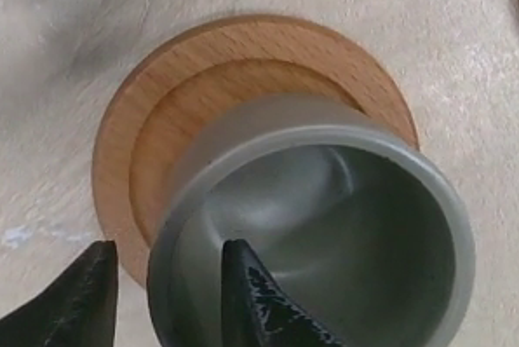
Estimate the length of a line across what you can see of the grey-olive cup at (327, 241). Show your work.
Real span ≈ 6.5 cm
Edges: (148, 296), (460, 202)
Span in the image = √((460 − 148)² + (296 − 202)²) = 326 px
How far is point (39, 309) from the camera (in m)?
0.102
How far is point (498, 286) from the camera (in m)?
0.205
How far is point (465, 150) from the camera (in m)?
0.192
